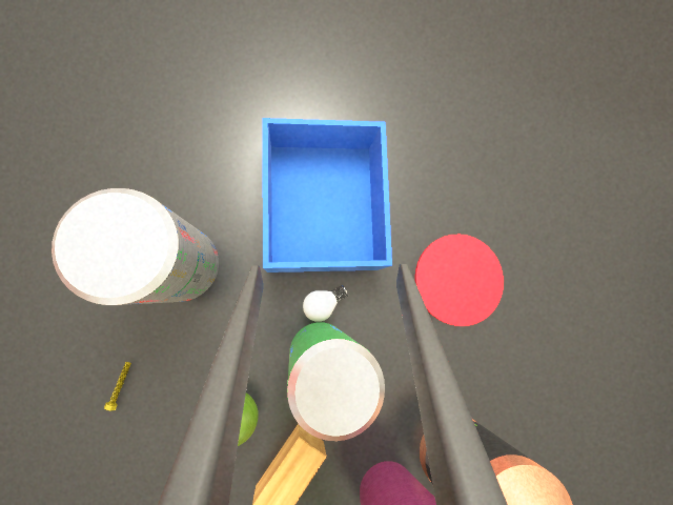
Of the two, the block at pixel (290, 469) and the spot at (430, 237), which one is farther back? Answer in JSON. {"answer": "spot at (430, 237)"}
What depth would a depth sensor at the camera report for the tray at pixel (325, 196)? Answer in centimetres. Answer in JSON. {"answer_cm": 33.5}
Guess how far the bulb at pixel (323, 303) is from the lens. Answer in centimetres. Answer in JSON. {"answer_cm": 30.0}
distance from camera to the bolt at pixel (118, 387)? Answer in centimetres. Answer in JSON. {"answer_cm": 29.2}
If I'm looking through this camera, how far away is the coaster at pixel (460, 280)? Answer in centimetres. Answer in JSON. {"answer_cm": 34.0}
